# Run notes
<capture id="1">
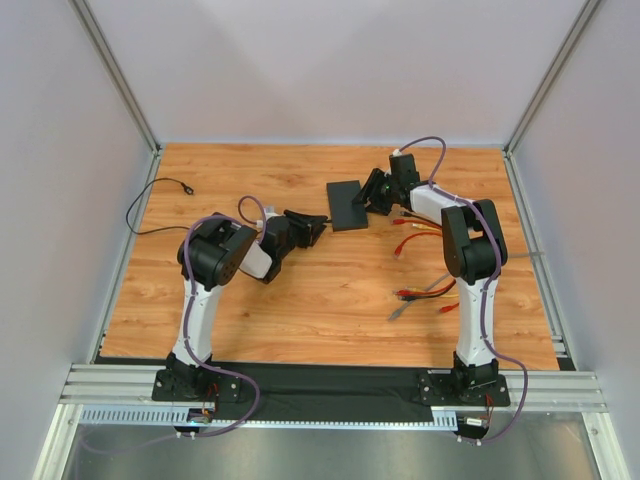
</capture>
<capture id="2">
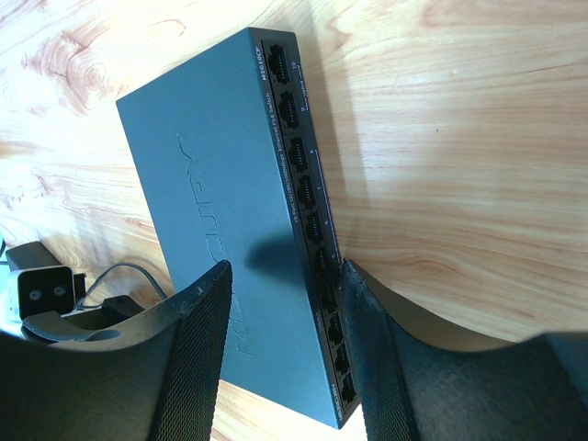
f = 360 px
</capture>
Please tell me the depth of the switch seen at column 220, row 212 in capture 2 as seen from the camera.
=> 151mm
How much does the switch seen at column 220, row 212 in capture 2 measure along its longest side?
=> 155mm
